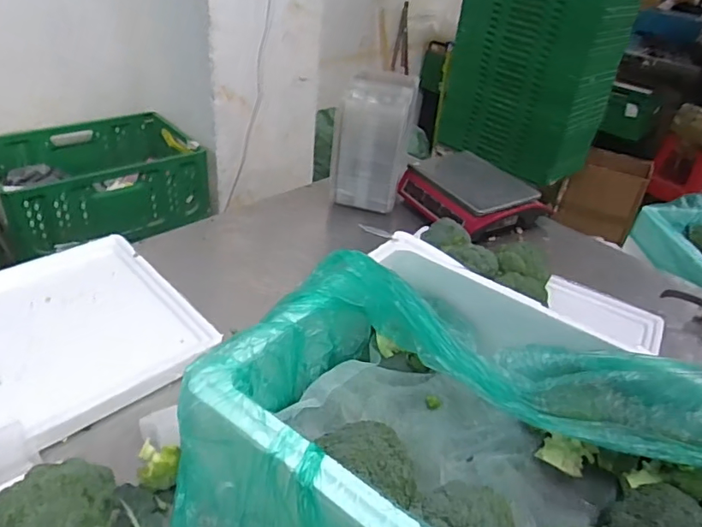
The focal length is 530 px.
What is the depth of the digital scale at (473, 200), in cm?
139.1
